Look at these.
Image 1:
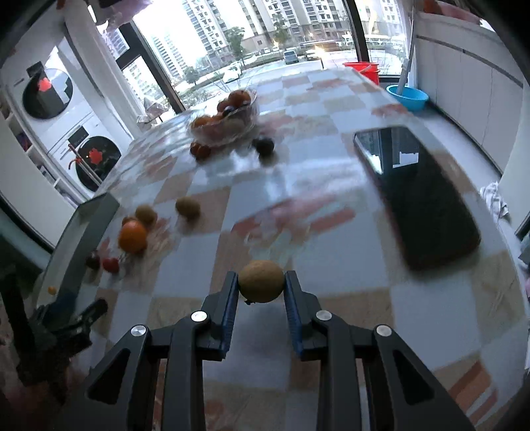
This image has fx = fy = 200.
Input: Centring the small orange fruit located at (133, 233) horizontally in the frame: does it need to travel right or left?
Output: Right.
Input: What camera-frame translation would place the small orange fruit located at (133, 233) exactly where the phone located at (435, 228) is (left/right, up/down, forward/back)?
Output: 268mm right; 7mm up; 93mm back.
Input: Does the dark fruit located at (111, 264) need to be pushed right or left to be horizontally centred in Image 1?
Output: Right.
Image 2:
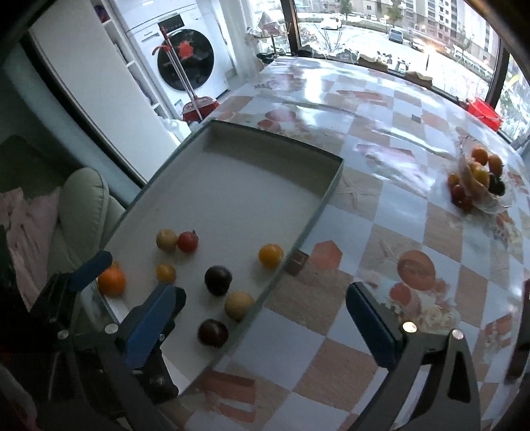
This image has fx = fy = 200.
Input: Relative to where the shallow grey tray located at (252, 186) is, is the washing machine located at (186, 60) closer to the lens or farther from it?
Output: Farther.
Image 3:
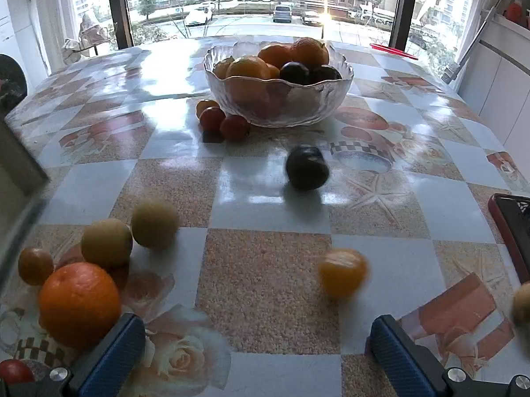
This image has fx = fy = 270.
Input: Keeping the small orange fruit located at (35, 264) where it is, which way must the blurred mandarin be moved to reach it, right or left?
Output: Left.
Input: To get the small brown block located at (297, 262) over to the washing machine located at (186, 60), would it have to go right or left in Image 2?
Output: Left.
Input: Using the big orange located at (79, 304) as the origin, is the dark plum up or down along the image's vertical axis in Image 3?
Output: Up.
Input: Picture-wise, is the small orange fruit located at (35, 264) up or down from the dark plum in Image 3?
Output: Down.
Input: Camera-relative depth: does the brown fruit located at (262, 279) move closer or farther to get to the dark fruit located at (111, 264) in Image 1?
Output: Farther.
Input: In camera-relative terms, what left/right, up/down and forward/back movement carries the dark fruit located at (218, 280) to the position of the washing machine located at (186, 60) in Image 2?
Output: 453mm left; 1160mm up; 767mm forward.
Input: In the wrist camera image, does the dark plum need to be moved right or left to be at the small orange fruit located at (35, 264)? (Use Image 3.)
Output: Left.
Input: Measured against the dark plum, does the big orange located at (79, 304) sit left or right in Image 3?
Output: Left.
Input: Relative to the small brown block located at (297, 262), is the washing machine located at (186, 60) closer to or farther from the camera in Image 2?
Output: Farther.
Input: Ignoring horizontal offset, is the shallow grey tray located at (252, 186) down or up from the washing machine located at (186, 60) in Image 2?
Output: Down.
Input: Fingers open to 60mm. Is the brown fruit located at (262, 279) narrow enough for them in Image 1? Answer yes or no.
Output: Yes.
